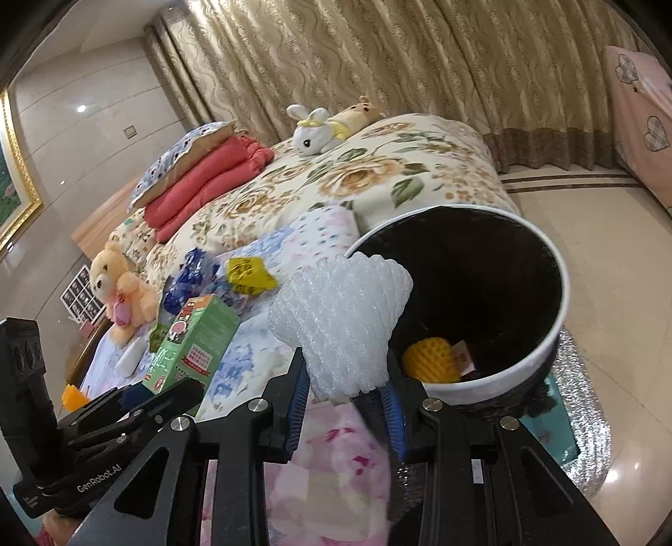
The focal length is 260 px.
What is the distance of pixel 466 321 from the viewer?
296mm

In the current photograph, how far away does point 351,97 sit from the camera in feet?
4.187

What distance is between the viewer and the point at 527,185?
1.077m

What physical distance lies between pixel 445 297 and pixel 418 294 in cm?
3.6

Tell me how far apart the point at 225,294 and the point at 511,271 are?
1.100ft

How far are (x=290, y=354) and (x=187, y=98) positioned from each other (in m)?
2.100

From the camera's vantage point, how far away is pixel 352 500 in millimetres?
120

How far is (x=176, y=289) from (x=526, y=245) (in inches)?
16.05

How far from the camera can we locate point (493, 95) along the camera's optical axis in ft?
3.282

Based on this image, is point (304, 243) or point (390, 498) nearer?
point (390, 498)

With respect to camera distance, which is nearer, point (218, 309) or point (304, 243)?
point (218, 309)

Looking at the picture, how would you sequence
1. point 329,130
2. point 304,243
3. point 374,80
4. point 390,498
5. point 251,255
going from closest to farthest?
1. point 390,498
2. point 304,243
3. point 251,255
4. point 329,130
5. point 374,80

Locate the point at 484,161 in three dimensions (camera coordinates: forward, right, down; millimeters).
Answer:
(568, 384, -299)

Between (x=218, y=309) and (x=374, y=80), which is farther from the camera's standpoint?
(x=374, y=80)

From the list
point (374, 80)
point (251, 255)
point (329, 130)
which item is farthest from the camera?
point (374, 80)

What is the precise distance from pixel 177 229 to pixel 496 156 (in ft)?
5.495

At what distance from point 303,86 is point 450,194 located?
1405 mm

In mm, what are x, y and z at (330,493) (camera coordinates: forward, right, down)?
(128, -4, 143)

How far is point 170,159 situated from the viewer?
0.834 metres

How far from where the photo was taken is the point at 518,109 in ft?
3.261

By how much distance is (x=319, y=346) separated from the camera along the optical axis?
0.093 meters

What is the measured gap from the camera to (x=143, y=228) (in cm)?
110.6

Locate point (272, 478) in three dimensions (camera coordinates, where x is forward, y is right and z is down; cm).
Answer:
(15.0, -4.9, 15.2)
